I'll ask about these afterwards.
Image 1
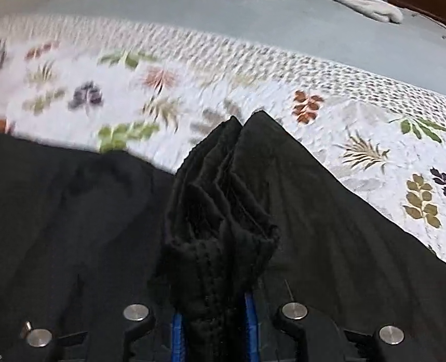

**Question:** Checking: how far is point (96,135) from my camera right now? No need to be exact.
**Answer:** 0.43 m

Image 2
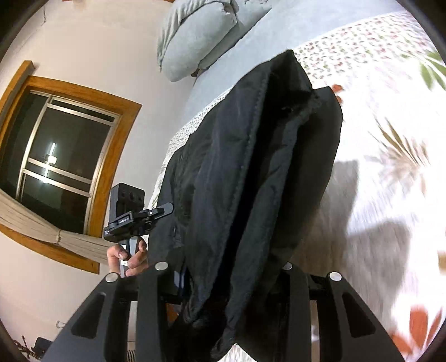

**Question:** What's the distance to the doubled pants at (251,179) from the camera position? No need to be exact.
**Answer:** 0.07 m

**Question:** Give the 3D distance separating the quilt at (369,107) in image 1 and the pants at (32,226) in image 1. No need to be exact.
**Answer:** 0.57 m

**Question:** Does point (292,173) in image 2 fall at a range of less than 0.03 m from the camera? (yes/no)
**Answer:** no

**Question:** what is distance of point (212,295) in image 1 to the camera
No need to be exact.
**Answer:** 0.09 m

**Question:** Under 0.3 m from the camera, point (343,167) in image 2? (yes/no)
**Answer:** yes

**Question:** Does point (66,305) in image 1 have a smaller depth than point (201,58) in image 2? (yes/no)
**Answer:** yes

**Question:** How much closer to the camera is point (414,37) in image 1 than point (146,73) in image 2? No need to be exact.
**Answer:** 0.41 m

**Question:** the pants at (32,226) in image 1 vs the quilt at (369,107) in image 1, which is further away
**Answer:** the quilt

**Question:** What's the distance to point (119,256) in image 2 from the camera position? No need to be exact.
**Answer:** 0.27 m

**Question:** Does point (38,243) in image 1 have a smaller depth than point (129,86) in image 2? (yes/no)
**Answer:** yes

